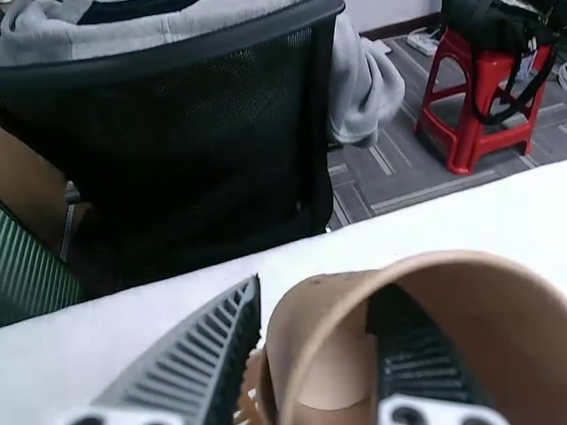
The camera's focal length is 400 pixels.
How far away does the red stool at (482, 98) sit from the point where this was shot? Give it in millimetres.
approximately 1261 millimetres
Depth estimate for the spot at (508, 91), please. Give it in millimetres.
approximately 1337 millimetres
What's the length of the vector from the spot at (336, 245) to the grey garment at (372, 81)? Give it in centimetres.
approximately 28.5 centimetres
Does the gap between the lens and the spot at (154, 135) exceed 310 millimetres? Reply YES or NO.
YES
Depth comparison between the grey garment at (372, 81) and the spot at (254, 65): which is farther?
the grey garment at (372, 81)
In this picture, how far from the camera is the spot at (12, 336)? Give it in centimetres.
approximately 39.3 centimetres
